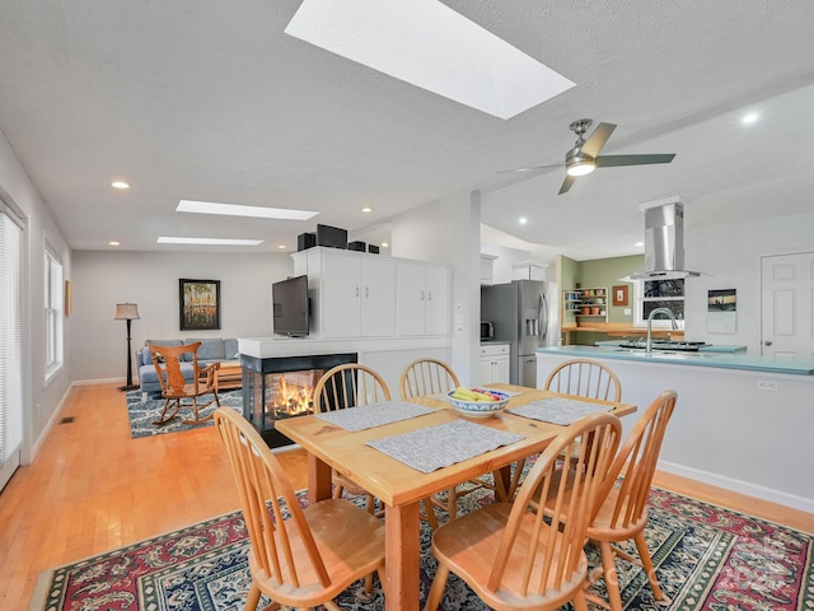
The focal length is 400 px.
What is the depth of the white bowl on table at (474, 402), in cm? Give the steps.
Endpoints: (446, 397), (509, 401)
Physical size ~ 27.4 cm
Size in the image = sqrt((509 - 446)**2 + (401 - 397)**2) = 63 px
Depth = focal length * physical size / size in the image = 400 * 27.4 / 63 = 174.0 cm
